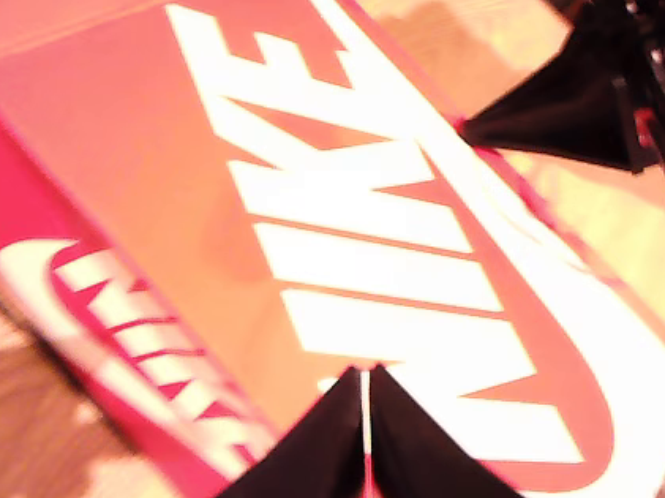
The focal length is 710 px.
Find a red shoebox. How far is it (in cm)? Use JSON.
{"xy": [215, 185], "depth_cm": 29.4}
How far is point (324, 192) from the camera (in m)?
0.319
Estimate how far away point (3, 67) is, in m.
0.271
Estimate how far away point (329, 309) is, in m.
0.291
